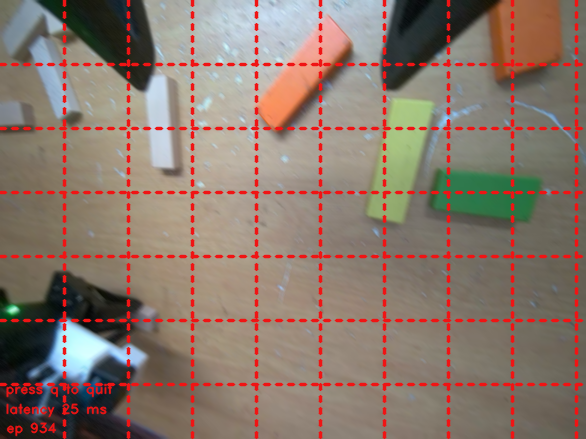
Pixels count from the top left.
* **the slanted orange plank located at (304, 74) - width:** 34 millimetres.
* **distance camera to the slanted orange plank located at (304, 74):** 209 millimetres.
